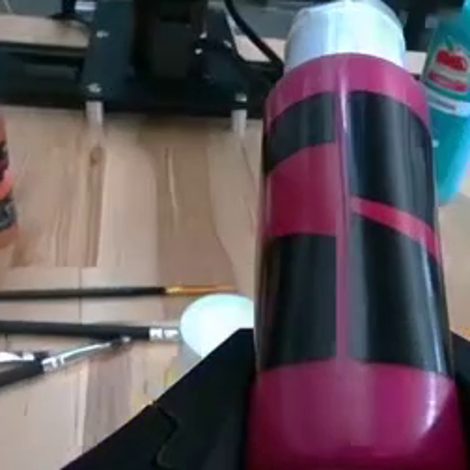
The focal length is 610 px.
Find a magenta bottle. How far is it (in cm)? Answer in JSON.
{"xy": [357, 450], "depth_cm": 7.3}
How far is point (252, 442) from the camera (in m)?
0.080
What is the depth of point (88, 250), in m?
0.334
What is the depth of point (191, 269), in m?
0.337
